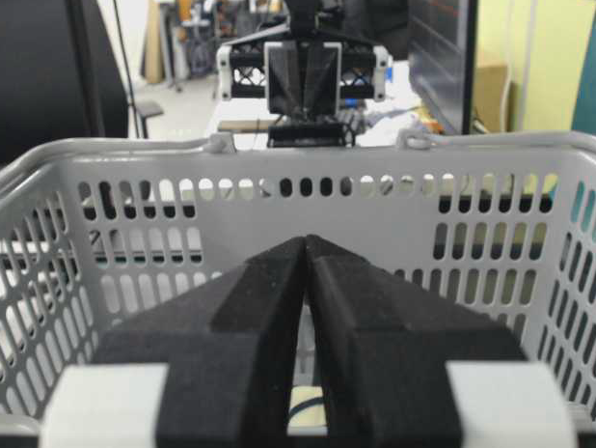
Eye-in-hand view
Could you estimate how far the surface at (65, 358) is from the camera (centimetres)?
38.2
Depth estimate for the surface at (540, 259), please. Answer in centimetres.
41.0
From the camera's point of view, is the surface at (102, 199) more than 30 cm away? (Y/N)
Y
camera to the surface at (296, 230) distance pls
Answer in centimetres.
42.0
